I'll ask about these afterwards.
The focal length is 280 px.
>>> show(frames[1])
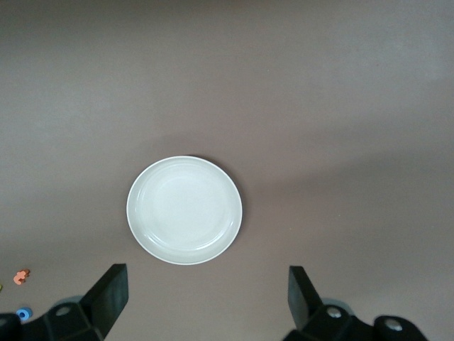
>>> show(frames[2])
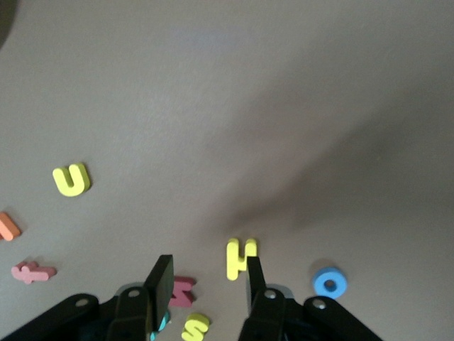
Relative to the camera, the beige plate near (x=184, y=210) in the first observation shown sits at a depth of 492 mm.
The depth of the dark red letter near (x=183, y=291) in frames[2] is 230 mm.
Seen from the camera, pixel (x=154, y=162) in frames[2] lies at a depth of 217 mm.
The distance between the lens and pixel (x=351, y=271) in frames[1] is 527 mm.
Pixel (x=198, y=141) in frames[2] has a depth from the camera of 210 mm.
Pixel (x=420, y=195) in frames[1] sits 496 mm from the camera.
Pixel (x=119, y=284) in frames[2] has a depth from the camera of 242 mm.
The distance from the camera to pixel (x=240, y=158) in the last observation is 210 mm.
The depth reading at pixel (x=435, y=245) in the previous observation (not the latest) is 517 mm.
